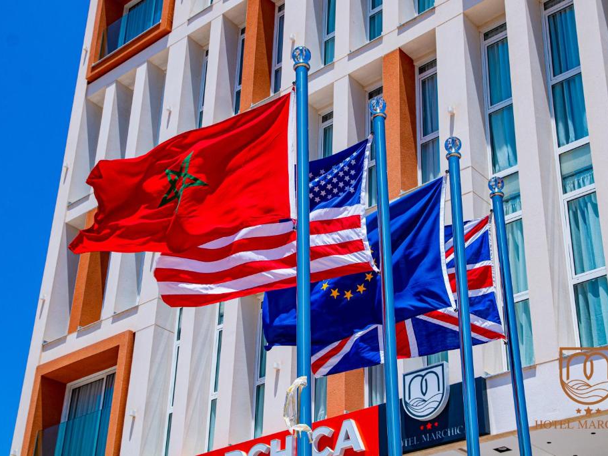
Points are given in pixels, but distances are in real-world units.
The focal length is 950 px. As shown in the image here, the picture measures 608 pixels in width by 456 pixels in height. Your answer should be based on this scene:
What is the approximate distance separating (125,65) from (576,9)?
15.3 metres

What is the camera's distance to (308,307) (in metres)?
10.5

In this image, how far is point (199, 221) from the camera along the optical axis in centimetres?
1243

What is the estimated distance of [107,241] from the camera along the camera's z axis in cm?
1298

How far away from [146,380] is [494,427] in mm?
9609

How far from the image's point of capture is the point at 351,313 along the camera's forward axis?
539 inches

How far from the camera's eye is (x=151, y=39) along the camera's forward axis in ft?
90.7

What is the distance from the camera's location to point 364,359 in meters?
13.8

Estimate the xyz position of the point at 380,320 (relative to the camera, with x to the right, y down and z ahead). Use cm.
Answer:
(108, 131, 1342)

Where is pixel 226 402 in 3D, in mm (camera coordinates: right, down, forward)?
(-1649, 3726, 20212)

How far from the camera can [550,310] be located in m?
15.3

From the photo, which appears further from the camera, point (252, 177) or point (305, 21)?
point (305, 21)

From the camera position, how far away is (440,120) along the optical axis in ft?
61.6

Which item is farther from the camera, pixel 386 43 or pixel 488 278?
pixel 386 43

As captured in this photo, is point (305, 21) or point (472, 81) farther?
point (305, 21)

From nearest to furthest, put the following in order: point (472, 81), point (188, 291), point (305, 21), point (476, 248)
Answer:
point (188, 291)
point (476, 248)
point (472, 81)
point (305, 21)

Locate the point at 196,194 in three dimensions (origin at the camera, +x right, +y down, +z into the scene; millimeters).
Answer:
(-1430, -444, 12630)

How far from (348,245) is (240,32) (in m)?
15.6

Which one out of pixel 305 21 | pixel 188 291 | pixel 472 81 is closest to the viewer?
pixel 188 291

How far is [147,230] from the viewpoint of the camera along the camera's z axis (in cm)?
1277

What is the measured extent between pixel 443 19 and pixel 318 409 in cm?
855

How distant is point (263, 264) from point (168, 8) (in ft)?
57.2

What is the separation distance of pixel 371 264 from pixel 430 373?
16.6 feet
